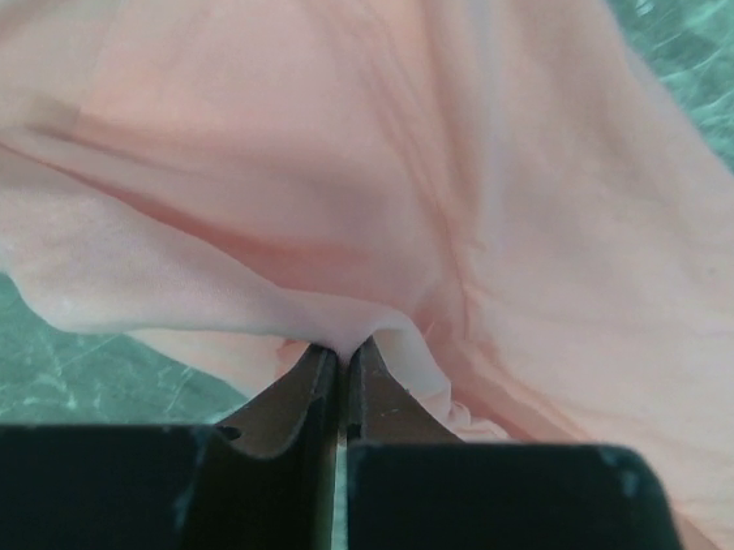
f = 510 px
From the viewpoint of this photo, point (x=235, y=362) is 0.233m away.
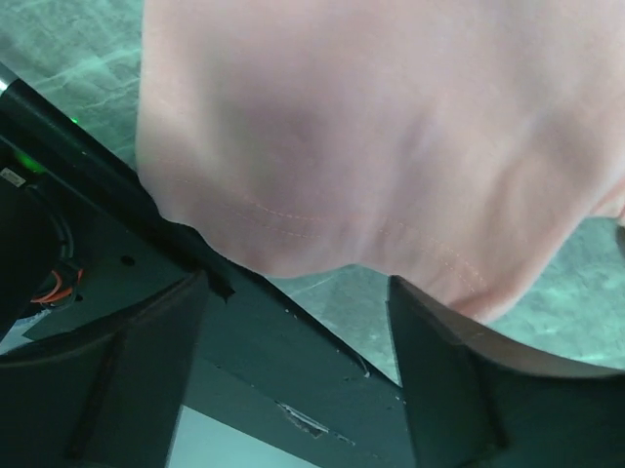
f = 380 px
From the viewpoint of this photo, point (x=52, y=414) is 0.063m away.
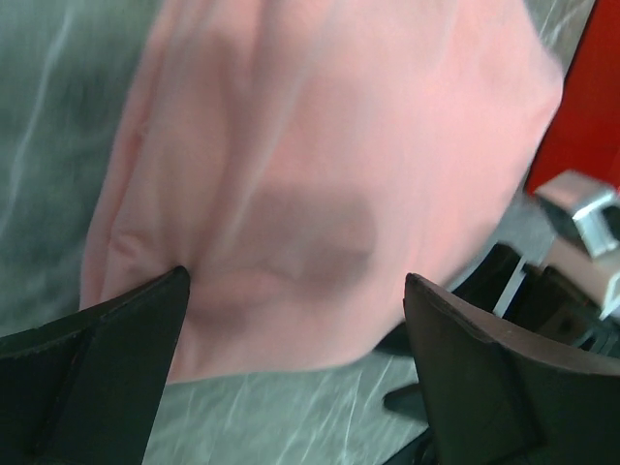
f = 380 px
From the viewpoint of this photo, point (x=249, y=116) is 0.138m away.
